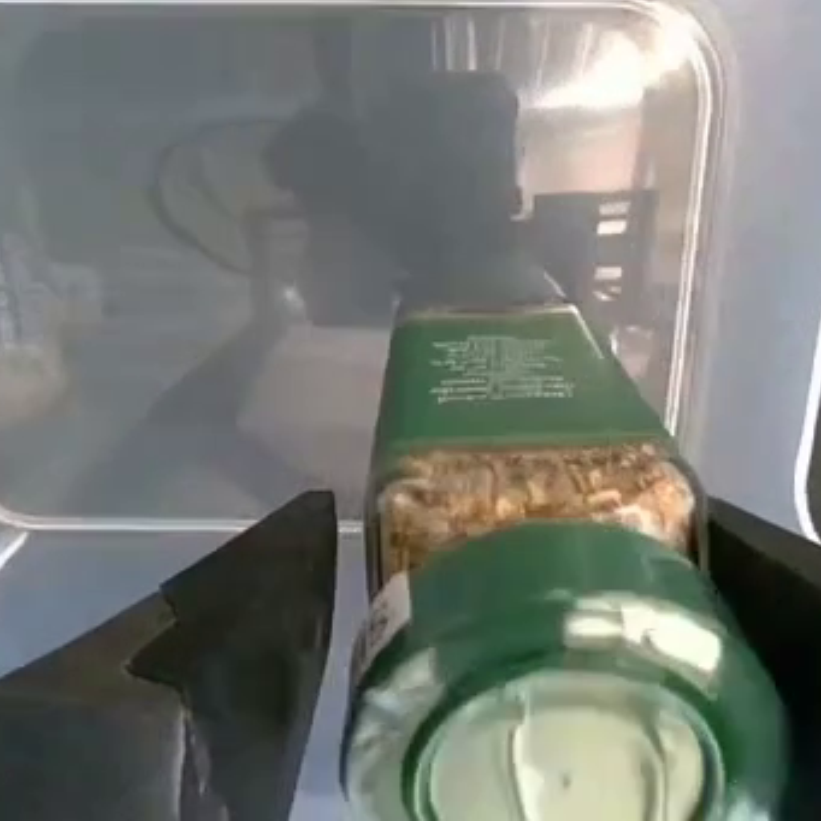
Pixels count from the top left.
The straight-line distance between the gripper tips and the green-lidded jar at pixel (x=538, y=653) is 3.9 centimetres.
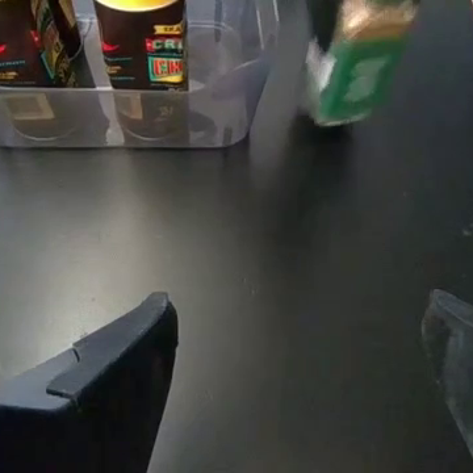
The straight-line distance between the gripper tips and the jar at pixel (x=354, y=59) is 19.7 centimetres.
